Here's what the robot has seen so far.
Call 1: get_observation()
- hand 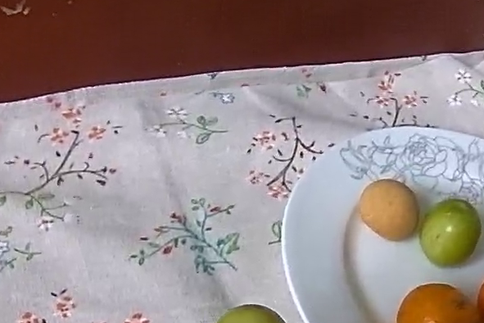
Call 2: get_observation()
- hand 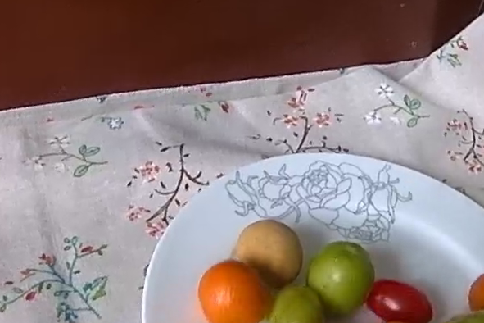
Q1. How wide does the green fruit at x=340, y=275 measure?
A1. 2.8 centimetres.

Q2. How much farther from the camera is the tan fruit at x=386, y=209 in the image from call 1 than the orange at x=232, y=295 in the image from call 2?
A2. 4.4 centimetres.

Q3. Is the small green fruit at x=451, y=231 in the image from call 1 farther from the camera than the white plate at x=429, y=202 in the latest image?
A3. No.

